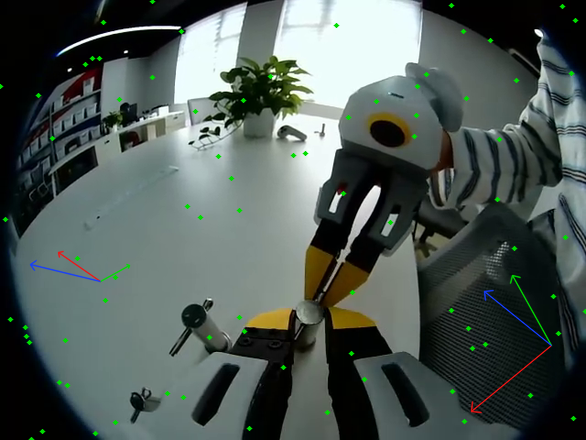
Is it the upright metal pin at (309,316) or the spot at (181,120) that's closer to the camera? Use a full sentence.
Looking at the upright metal pin at (309,316) and the spot at (181,120), what sits nearer the lens is the upright metal pin at (309,316).
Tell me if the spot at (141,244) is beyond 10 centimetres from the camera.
Yes.
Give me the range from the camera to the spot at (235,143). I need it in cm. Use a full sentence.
The spot at (235,143) lies at roughly 63.4 centimetres from the camera.
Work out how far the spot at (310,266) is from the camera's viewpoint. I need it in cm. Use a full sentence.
The spot at (310,266) appears at a camera distance of 14.0 centimetres.
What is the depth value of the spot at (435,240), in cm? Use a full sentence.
From the lens, the spot at (435,240) is about 143.5 centimetres away.
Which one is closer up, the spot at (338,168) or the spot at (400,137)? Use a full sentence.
In the depth comparison of the spot at (338,168) and the spot at (400,137), the closer one is the spot at (400,137).
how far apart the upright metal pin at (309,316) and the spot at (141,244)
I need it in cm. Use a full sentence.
Between the upright metal pin at (309,316) and the spot at (141,244), the distance is 26.7 centimetres.
